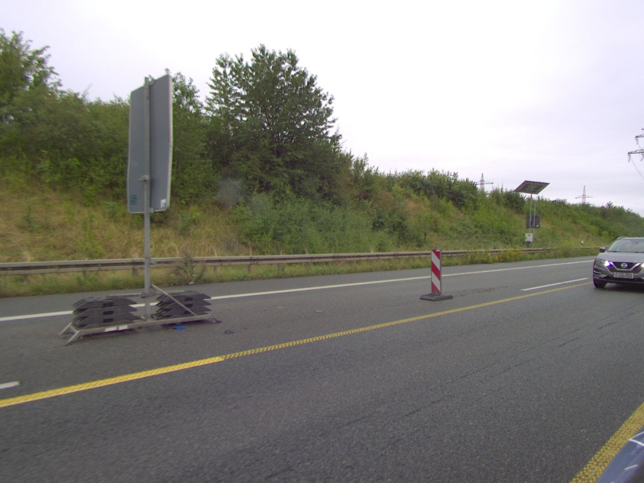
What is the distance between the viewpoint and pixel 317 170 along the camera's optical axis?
2655cm

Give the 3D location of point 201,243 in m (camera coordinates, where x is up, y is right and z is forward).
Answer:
(-0.08, -5.25, 17.73)

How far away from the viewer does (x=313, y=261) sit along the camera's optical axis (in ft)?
57.3

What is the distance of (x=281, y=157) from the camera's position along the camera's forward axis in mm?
24475

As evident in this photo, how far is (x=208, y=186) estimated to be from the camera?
22679mm

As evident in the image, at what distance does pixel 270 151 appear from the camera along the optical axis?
73.3 ft

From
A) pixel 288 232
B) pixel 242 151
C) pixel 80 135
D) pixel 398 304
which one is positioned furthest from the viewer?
pixel 242 151

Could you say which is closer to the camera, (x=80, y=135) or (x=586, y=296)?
(x=586, y=296)

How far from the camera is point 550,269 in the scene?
19.0 m

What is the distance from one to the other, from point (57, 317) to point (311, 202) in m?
17.2

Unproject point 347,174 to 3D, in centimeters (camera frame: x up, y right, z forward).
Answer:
(463, 186, 2939)

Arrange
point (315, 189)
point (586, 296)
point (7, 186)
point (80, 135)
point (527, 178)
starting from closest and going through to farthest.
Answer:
point (586, 296)
point (7, 186)
point (80, 135)
point (315, 189)
point (527, 178)

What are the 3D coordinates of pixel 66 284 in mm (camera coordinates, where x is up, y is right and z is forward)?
(-1051, -6457, 10209)

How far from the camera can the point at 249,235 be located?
1973 cm

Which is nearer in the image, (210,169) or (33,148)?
(33,148)

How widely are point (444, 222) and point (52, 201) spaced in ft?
83.5

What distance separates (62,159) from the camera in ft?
56.6

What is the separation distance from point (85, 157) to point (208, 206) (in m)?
5.91

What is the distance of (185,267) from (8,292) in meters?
4.21

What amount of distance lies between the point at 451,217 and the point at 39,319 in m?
33.4

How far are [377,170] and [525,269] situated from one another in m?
14.1

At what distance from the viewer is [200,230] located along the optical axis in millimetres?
18903

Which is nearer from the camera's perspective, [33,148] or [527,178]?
[33,148]
